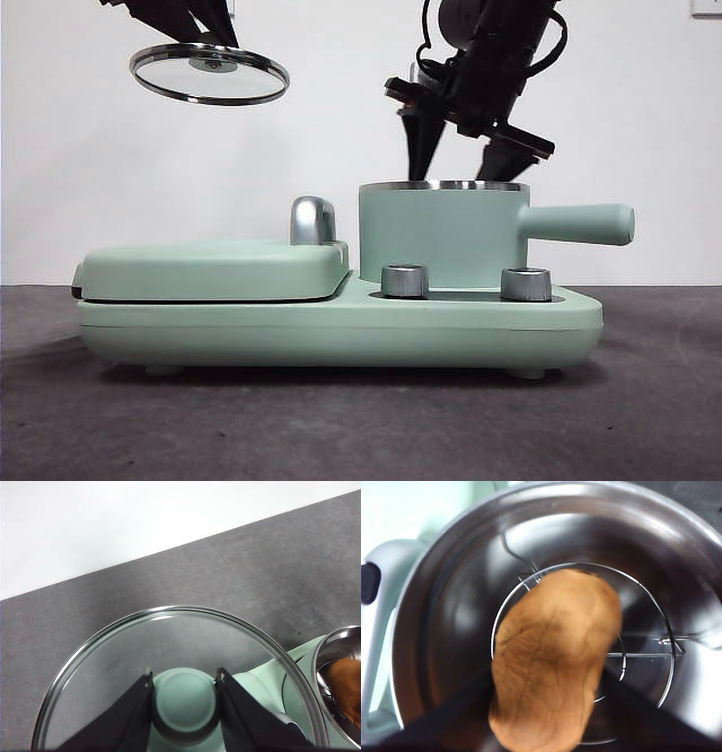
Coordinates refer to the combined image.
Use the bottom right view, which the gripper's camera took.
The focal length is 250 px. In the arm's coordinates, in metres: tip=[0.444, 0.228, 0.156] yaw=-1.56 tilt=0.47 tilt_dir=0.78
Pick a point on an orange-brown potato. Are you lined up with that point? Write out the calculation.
Orange-brown potato: pixel (552, 662)
Spot straight below the gripper: (548, 676)
Gap right in the picture ≈ 0.010 m
Gap up in the picture ≈ 0.013 m
Picture right, in the arm's axes = (cos(yaw), sin(yaw)) = (cos(-1.56), sin(-1.56)) = (0.011, -1.000)
Picture up, in the arm's axes = (-sin(yaw), cos(yaw)) = (1.000, 0.011)
Move = gap right × picture right + gap up × picture up = 0.010 × (0.011, -1.000) + 0.013 × (1.000, 0.011) = (0.013, -0.010) m
Target = tip + move = (0.444, 0.228) + (0.013, -0.010) = (0.457, 0.218) m
Distance to move = √(0.013² + (-0.010)²) = 0.016 m
Lined up (within 0.02 m)? 0.016 < 0.02, so yes
